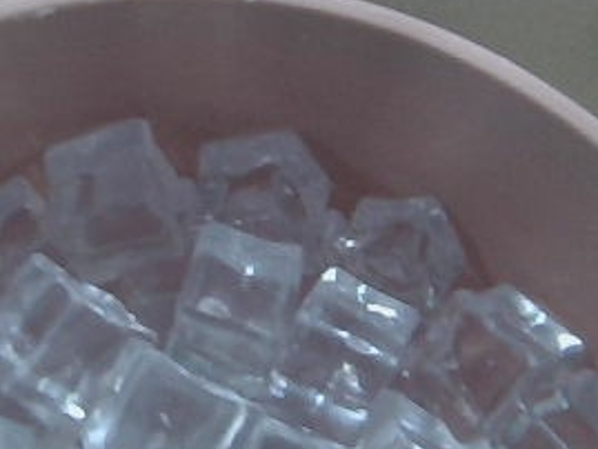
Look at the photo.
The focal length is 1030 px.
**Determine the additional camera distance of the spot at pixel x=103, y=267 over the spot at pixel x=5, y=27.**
0.044 meters

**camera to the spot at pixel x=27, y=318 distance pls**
0.193 meters

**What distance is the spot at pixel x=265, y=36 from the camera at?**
0.170 meters

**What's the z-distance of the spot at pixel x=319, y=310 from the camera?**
0.201 meters

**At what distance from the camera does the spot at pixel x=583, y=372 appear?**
0.207 meters

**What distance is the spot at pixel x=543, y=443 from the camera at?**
0.206 meters

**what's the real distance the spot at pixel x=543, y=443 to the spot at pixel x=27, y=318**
0.101 meters

